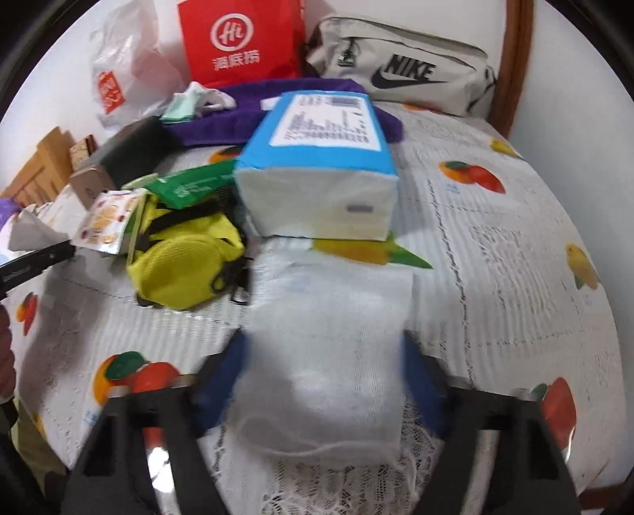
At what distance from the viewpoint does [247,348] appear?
0.382 feet

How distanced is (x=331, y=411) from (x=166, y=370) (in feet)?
0.298

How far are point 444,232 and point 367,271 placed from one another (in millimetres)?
72

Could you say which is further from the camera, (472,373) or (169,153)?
(169,153)

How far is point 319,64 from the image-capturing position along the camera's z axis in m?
0.342

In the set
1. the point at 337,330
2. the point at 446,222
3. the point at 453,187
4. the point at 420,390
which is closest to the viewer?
the point at 420,390

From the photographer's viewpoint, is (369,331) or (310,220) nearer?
(369,331)

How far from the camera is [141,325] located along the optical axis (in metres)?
0.122

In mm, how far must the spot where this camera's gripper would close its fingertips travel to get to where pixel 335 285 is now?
29

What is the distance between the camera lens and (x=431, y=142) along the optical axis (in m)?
0.257

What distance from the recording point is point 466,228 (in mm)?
166

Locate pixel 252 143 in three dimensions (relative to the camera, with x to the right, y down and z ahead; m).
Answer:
(-0.043, -0.078, 0.132)

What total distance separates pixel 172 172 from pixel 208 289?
192mm

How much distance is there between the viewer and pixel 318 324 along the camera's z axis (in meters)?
0.124

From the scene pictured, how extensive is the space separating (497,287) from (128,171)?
1.177 ft

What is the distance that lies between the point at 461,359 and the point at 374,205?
9.9 centimetres

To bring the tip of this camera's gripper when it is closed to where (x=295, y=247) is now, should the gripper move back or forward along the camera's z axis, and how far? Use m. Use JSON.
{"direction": "forward", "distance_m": 0.026}

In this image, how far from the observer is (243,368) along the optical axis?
10.8 cm

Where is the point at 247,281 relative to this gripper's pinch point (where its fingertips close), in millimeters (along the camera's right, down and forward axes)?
(-44, -29, 9)

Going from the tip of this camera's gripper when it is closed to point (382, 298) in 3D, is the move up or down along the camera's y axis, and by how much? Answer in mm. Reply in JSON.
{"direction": "up", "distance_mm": 20}

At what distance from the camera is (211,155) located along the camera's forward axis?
0.238m

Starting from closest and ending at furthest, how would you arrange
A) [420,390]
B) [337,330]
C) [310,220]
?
[420,390]
[337,330]
[310,220]

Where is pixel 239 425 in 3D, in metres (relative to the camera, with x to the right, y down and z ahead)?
(-0.039, 0.073, 0.093)

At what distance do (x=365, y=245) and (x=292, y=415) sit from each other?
0.109 m

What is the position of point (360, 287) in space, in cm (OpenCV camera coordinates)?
(2.2, 1.0, 13.7)

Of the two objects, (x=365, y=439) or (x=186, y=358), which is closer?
(x=365, y=439)

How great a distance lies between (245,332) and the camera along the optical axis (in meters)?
0.122
